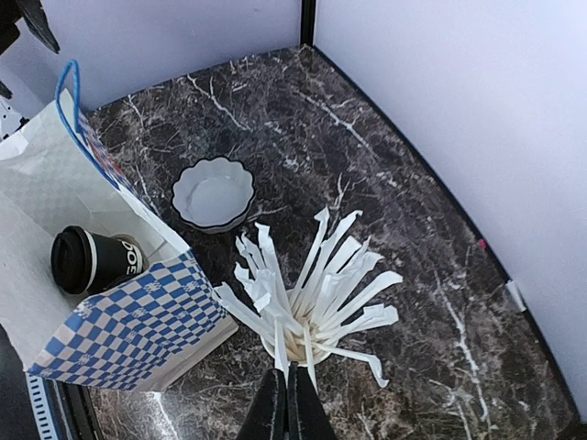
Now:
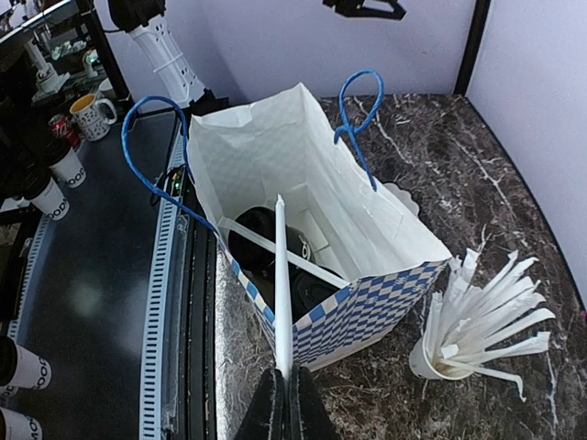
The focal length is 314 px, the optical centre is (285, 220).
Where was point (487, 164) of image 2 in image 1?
[338, 109]
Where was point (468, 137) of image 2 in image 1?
[314, 86]
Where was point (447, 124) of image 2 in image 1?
[289, 77]
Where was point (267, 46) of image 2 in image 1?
[87, 48]
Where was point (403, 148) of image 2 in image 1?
[238, 115]
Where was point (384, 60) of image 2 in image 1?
[213, 28]
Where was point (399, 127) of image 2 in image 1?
[235, 94]
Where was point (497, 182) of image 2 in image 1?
[351, 125]
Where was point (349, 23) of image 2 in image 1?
[166, 1]
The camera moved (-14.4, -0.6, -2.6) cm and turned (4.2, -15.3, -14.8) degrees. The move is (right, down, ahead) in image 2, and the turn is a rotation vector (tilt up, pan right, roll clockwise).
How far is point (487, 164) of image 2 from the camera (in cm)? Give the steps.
Same point in image 1: (338, 109)
Lens distortion: too large to triangulate
Depth ≈ 63.7 cm
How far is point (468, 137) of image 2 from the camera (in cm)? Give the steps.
Same point in image 1: (314, 86)
Lens distortion: too large to triangulate
Depth ≈ 69.1 cm
